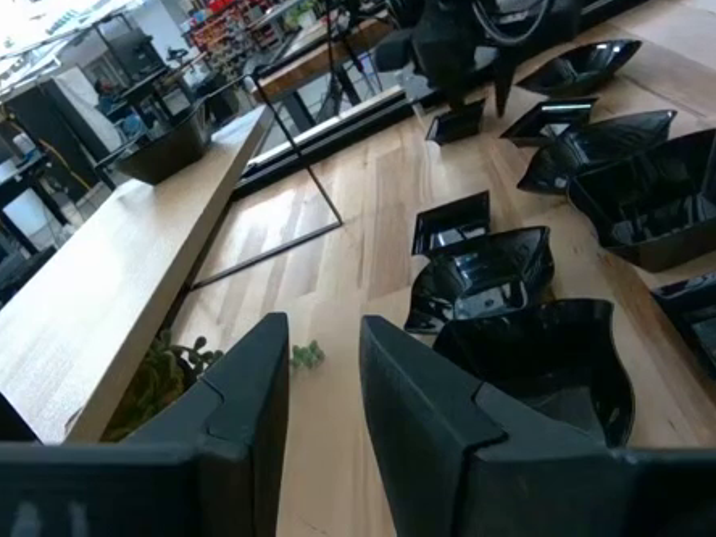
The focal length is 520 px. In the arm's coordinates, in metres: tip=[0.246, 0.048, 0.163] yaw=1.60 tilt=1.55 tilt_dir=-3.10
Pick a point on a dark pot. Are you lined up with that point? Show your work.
Dark pot: at (684, 200)
Going straight down, the gripper lands: below the image
Gap right in the image ≈ 0.195 m
Gap up in the image ≈ 0.223 m
Image right, in the arm's axes = (cos(yaw), sin(yaw)) = (cos(1.60), sin(1.60)) = (-0.029, 1.000)
Image up, in the arm's axes = (-sin(yaw), cos(yaw)) = (-1.000, -0.029)
Move = gap right * image right + gap up * image up = 0.195 * (-0.029, 1.000) + 0.223 * (-1.000, -0.029) = (-0.229, 0.189) m
Target = tip + move = (0.246, 0.048) + (-0.229, 0.189) = (0.017, 0.237) m
Length of the move = sqrt((-0.229)^2 + 0.189^2) = 0.297 m
Lined up (within 0.02 m)? 0.297 >= 0.02, so no
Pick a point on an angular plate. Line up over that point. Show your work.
Angular plate: at (600, 142)
Going straight down, the gripper lands: below the image
Gap right in the image ≈ 0.192 m
Gap up in the image ≈ 0.297 m
Image right, in the arm's axes = (cos(yaw), sin(yaw)) = (cos(1.60), sin(1.60)) = (-0.029, 1.000)
Image up, in the arm's axes = (-sin(yaw), cos(yaw)) = (-1.000, -0.029)
Move = gap right * image right + gap up * image up = 0.192 * (-0.029, 1.000) + 0.297 * (-1.000, -0.029) = (-0.303, 0.183) m
Target = tip + move = (0.246, 0.048) + (-0.303, 0.183) = (-0.057, 0.231) m
Length of the move = sqrt((-0.303)^2 + 0.183^2) = 0.354 m
Lined up already (within 0.02 m)? 0.354 >= 0.02, so no
